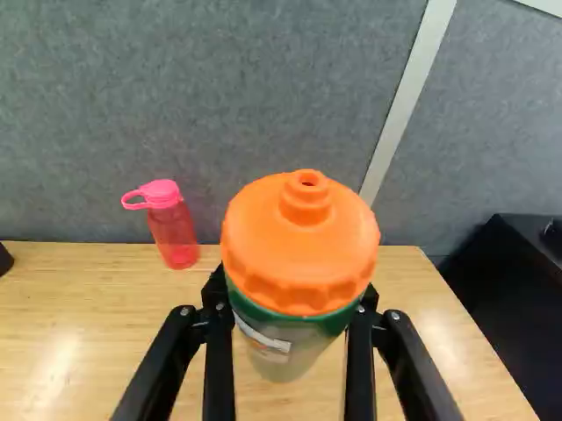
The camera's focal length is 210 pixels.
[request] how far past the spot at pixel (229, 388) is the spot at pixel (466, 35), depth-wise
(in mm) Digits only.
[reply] 208
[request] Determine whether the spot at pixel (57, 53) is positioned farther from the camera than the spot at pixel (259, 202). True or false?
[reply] true
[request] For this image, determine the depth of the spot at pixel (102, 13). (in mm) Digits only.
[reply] 241
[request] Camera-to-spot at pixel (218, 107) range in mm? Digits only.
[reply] 325
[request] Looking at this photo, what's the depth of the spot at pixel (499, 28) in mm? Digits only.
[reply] 286
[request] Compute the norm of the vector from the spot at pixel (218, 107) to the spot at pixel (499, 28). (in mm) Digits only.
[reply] 435
